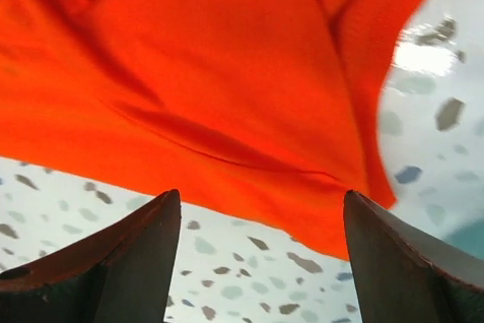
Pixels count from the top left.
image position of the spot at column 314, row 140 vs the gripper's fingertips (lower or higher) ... Higher
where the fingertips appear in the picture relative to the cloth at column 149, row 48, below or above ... Below
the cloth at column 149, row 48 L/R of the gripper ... Left
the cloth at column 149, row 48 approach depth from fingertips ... 10 cm
